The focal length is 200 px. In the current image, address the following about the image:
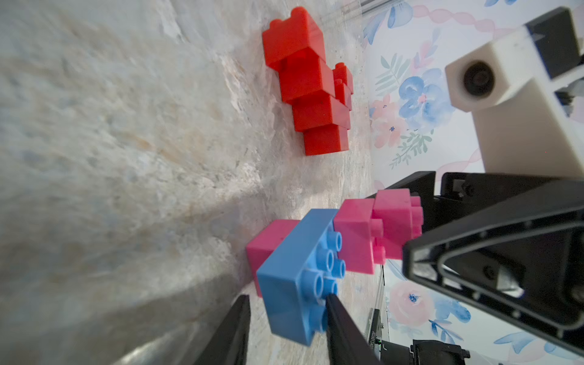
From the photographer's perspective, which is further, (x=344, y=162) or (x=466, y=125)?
(x=466, y=125)

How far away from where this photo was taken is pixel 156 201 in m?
0.071

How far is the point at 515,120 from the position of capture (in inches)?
4.53

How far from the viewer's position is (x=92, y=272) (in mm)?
56

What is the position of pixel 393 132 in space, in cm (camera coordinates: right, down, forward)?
(30.9, -14.5, 59.5)

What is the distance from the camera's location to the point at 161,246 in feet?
0.235

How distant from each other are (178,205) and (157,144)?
0.022m

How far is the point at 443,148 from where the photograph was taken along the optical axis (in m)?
0.548

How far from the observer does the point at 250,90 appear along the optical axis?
119mm

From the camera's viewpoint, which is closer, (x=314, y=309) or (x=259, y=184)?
(x=314, y=309)

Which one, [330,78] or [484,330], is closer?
[330,78]

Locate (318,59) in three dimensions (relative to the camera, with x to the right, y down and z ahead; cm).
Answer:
(2.0, -7.7, 13.3)

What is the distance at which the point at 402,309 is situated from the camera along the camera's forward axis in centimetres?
64.0

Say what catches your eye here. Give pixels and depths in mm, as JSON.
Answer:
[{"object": "blue lego brick", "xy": [293, 284], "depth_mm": 75}]

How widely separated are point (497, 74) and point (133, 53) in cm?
17.2

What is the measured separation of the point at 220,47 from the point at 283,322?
0.121 meters

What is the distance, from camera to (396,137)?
1.945 ft

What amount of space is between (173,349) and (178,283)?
2.1 centimetres
